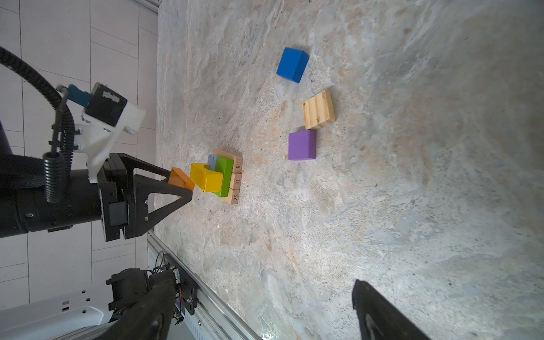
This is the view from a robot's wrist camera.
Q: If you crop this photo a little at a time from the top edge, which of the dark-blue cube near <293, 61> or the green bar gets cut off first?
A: The dark-blue cube
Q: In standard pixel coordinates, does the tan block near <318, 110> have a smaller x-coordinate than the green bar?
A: No
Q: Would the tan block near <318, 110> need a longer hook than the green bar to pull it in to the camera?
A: No
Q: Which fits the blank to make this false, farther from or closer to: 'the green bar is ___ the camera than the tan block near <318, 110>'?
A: Closer to
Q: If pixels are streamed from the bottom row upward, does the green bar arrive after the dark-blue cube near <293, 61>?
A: No
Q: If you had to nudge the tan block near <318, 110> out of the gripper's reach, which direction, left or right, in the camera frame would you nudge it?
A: Right
